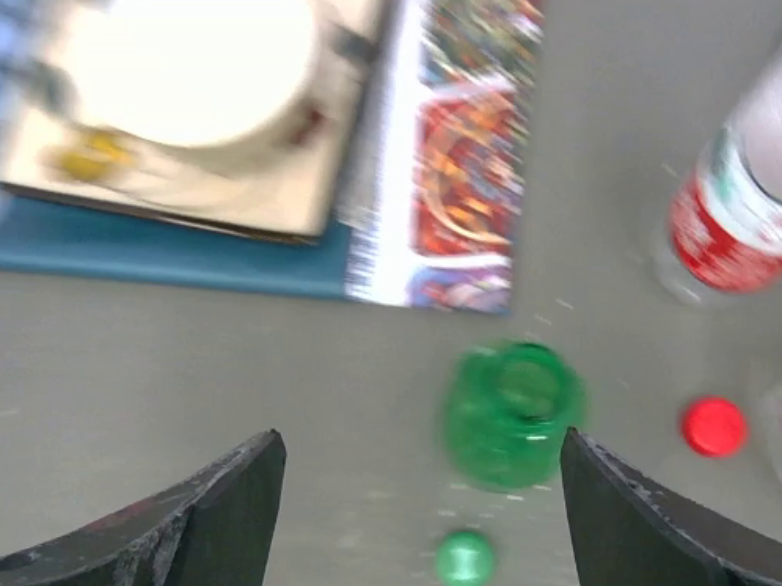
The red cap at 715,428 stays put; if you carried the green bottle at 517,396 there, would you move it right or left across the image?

Right.

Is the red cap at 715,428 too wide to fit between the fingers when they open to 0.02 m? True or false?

True.

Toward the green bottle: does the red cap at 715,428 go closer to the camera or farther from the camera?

Closer.

